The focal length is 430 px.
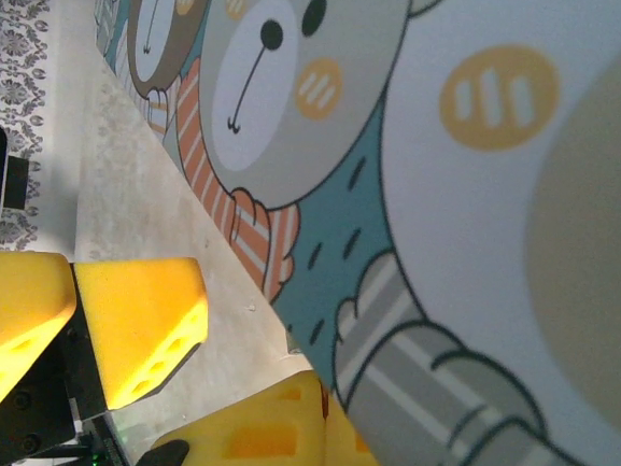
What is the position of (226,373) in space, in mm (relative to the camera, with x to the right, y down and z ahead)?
(-42, 71, 214)

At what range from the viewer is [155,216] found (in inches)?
11.90

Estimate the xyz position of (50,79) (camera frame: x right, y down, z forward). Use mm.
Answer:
(-343, -203, 558)

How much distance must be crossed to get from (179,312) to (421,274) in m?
0.113

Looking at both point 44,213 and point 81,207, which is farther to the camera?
point 44,213

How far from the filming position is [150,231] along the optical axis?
31.0 centimetres

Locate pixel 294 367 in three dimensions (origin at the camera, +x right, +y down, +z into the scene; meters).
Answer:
(-0.006, 0.054, 0.169)

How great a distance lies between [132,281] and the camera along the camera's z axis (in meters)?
0.149

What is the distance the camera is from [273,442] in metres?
0.072

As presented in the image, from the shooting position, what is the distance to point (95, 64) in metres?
0.479

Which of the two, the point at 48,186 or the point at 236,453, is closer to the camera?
the point at 236,453

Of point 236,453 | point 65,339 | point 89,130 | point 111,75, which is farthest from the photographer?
point 89,130

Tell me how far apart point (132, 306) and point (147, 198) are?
184 millimetres

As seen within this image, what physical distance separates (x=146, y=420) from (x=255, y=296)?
182mm

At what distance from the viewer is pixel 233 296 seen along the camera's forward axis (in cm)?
21.0

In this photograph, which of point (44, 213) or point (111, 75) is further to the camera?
point (44, 213)

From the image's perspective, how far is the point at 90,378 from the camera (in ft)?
0.520

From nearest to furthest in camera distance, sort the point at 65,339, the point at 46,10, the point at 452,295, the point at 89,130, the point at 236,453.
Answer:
1. the point at 452,295
2. the point at 236,453
3. the point at 65,339
4. the point at 89,130
5. the point at 46,10

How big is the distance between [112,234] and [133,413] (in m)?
0.161

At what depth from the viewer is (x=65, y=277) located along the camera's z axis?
0.097 metres

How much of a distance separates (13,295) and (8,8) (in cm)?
60.4

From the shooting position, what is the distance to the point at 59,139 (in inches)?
22.64

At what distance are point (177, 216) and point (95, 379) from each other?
0.131 m
